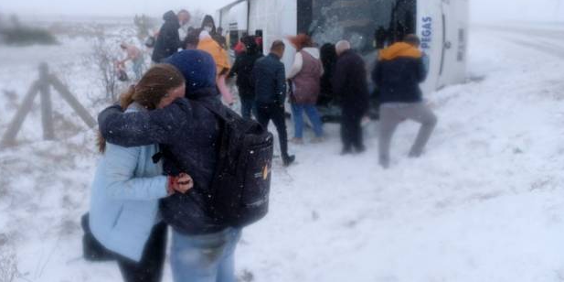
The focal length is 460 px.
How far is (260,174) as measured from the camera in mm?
2021

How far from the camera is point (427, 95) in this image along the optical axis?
6.96m

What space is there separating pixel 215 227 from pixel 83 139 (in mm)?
6110

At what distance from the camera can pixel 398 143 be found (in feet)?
20.3

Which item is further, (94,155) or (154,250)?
(94,155)

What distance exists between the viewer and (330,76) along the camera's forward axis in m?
6.98

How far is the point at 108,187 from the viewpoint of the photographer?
6.67ft

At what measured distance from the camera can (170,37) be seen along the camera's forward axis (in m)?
7.47

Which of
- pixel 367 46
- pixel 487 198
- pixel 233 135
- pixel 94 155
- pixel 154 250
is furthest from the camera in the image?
pixel 367 46

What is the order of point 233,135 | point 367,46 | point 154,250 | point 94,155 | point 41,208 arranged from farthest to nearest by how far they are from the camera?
point 367,46
point 94,155
point 41,208
point 154,250
point 233,135

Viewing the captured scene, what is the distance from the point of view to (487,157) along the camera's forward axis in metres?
4.78

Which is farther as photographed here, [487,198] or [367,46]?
[367,46]

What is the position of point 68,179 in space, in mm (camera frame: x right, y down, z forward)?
(-2569, 466, 5601)

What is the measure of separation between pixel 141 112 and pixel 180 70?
0.90 feet

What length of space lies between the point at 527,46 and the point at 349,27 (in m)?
8.78

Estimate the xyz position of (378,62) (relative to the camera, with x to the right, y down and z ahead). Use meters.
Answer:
(1.10, -0.89, 5.18)

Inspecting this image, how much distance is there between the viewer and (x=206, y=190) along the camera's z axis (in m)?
2.00

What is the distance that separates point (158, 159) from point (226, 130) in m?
0.34

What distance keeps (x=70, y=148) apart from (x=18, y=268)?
3550 mm

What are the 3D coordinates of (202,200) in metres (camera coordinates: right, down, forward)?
(-0.34, 0.26, 2.01)

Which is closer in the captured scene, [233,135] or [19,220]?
[233,135]

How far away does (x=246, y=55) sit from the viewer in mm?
6542

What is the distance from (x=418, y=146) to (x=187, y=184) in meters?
4.01
